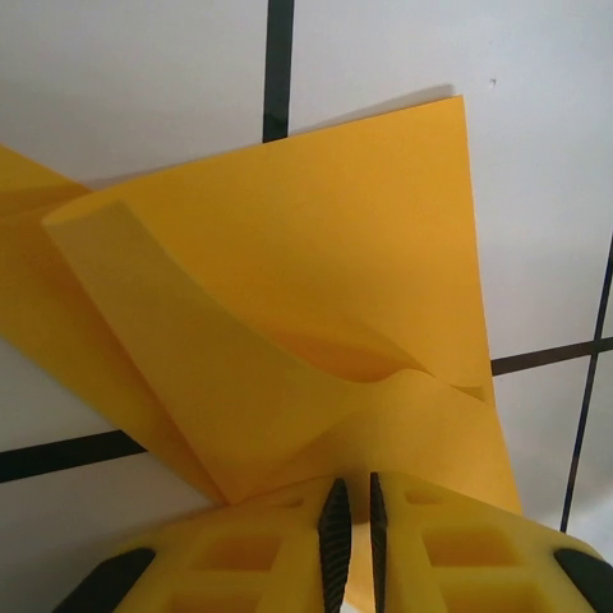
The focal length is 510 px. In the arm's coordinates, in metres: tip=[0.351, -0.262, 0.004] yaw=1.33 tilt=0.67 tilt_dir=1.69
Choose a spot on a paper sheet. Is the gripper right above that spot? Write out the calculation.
Paper sheet: at (323, 294)
Where the gripper would land: (352, 493)
Gap right in the image ≈ -0.005 m
Gap up in the image ≈ 0.039 m
Image right, in the arm's axes = (cos(yaw), sin(yaw)) = (cos(1.33), sin(1.33)) = (0.238, 0.971)
Image up, in the arm's axes = (-sin(yaw), cos(yaw)) = (-0.971, 0.238)
Move = gap right * image right + gap up * image up = -0.005 * (0.238, 0.971) + 0.039 * (-0.971, 0.238) = (-0.039, 0.004) m
Target = tip + move = (0.351, -0.262) + (-0.039, 0.004) = (0.312, -0.258) m
Length of the move = sqrt((-0.039)^2 + 0.004^2) = 0.039 m
Lined up (within 0.02 m)? 0.039 >= 0.02, so no
